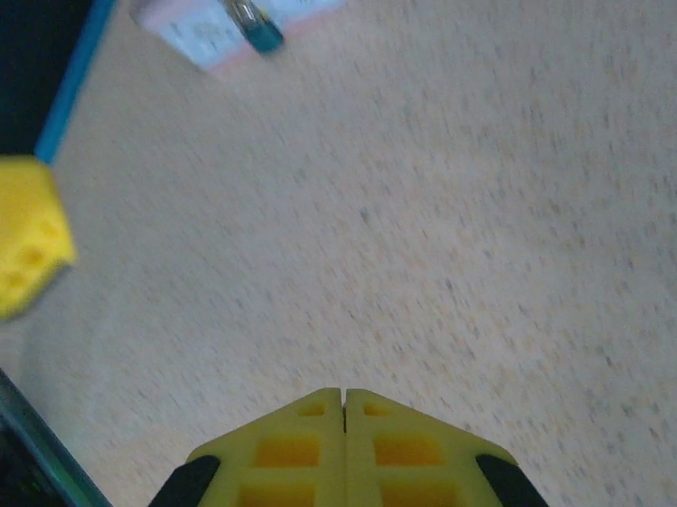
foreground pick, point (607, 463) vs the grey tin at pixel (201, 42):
point (607, 463)
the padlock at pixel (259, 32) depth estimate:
0.326 metres
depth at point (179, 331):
0.333 metres
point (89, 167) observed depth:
0.465 metres
